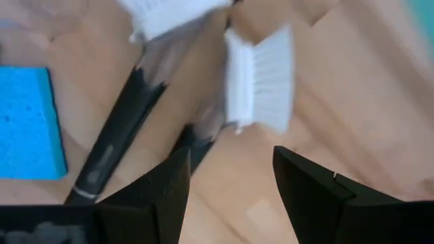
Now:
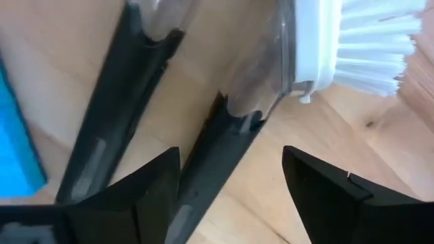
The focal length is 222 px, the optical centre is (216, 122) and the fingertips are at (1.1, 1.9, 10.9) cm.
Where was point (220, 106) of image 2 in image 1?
[187, 131]
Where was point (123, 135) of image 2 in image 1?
[124, 144]
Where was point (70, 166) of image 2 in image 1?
[88, 162]
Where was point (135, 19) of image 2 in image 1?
[139, 76]
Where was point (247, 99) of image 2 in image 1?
[207, 127]
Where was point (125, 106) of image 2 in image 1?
[127, 126]
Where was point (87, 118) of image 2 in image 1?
[104, 132]
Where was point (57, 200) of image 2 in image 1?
[76, 184]
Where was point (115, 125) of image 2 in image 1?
[120, 137]
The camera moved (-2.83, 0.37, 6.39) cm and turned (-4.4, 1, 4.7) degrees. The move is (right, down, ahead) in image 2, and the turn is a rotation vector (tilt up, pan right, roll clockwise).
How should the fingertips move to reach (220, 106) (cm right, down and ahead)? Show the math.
Same point in image 1: (187, 131)
Lens distortion: small
Without the rotation = (187, 131) rotated by (4.4, -1, -4.7) degrees = (183, 116)
Disparity in x = 183 - 220 = -37 px
Pixels from centre = 183 - 216 = -33 px
Depth = (focal length × move right - pixels from centre × move ahead) / disparity = (222 × (-2.83) - (-33) × 6.39) / (-37) = (-628.26 - (-210.87)) / (-37) = -417.39 / (-37) = 11.3 cm
Right of the camera = (x - centre x) × depth / focal length = (220 - 216) × 11.3 / 222 = 0.2 cm
Down from the camera = (y - centre y) × depth / focal length = (106 - 122) × 11.3 / 222 = -0.8 cm
Offset = (right, down, depth) - fingertips = (0.2, -0.8, 11.3) - (1.1, 1.9, 10.9) = (-0.9, -2.7, 0.4) cm
Is that point where the fingertips would close? no
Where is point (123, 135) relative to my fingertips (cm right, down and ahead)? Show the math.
Same point in image 1: (124, 144)
Lens distortion: small
Without the rotation = (124, 144) rotated by (4.4, -1, -4.7) degrees = (121, 135)
Disparity in x = 121 - 123 = -2 px, too small to triangulate
Estimated depth ≈ 12.1 cm
Right of the camera = (x - centre x) × depth / focal length = (123 - 216) × 12.1 / 222 = -5.1 cm
Down from the camera = (y - centre y) × depth / focal length = (135 - 122) × 12.1 / 222 = 0.7 cm
Offset = (right, down, depth) - fingertips = (-5.1, 0.7, 12.1) - (1.1, 1.9, 10.9) = (-6.2, -1.2, 1.2) cm
Is that point where the fingertips would close? no
